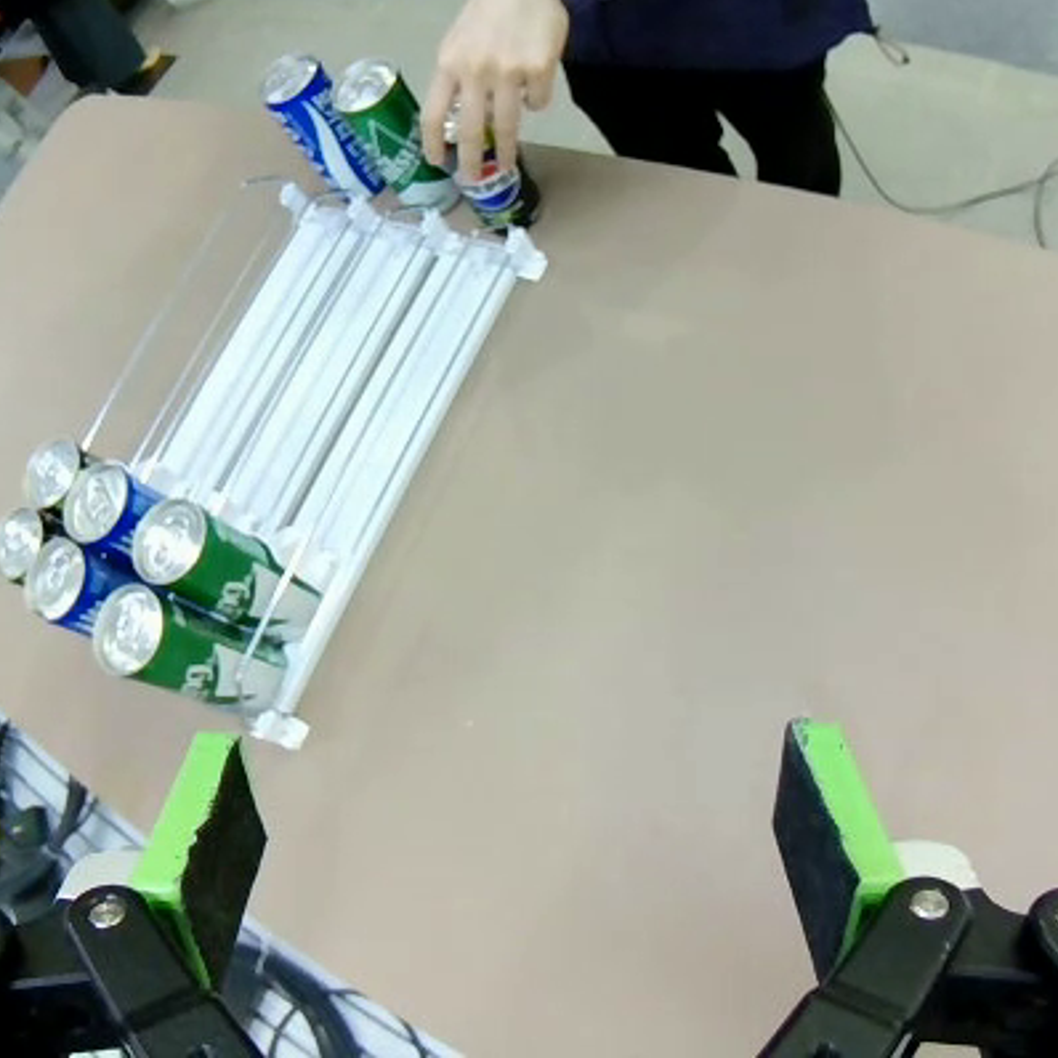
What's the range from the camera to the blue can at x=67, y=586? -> about 52.8 cm
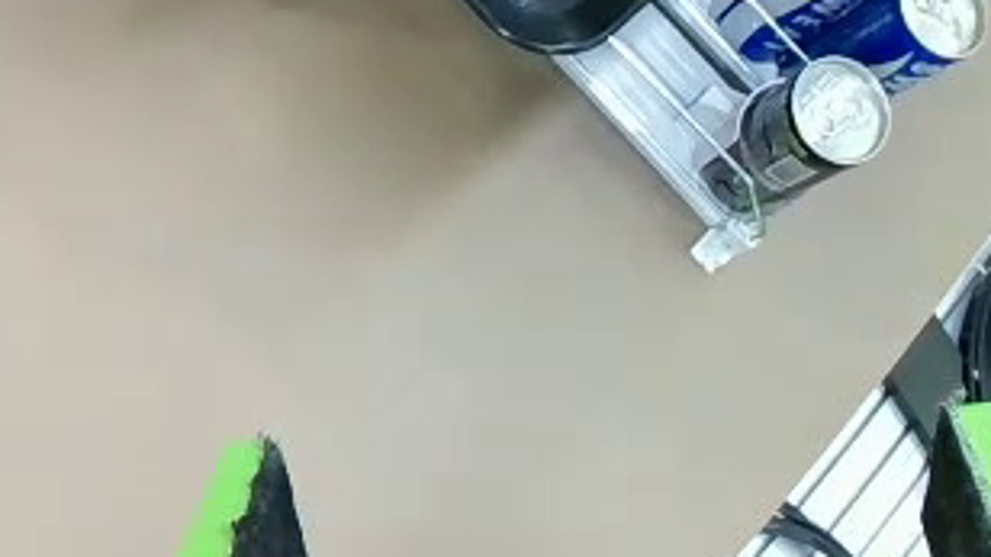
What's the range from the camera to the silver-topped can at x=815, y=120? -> about 52.2 cm
